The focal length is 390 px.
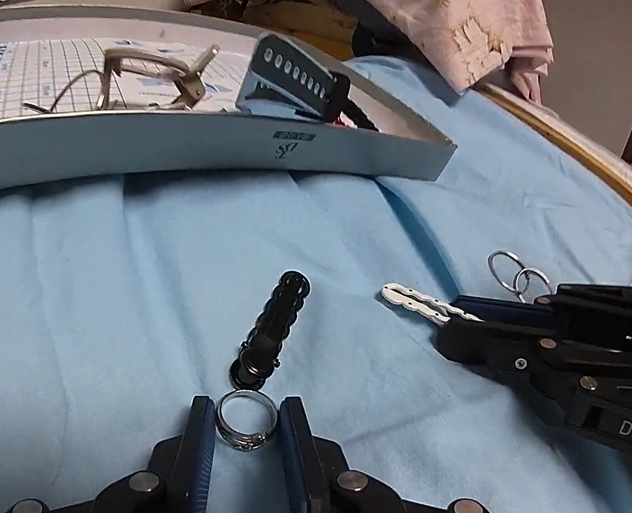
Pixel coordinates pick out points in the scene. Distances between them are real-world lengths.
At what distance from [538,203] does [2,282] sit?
1.084ft

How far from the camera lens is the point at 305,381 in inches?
4.57

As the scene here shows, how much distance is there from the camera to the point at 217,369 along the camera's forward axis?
11.0cm

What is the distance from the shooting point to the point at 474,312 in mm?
158

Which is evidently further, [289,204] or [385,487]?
[289,204]

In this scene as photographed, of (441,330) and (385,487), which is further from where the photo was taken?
(441,330)

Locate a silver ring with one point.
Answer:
[243, 427]

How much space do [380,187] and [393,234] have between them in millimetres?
47

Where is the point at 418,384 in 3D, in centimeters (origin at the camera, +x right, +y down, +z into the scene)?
(3.5, 4.1, 11.9)

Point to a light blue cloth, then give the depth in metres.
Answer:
(2,346), 0.079 metres

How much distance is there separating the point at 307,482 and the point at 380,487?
0.02m

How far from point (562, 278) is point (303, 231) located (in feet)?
0.53

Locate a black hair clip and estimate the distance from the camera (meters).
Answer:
(274,326), 0.127 meters

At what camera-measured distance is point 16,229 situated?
0.353 ft

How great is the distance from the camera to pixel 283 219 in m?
0.17

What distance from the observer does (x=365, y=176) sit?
0.23m

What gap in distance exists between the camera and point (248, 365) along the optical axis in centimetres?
11.1

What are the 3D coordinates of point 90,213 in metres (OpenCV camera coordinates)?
(-0.084, -0.019, 0.128)

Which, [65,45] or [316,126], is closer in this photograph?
[316,126]

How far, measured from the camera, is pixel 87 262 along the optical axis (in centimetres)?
11.4
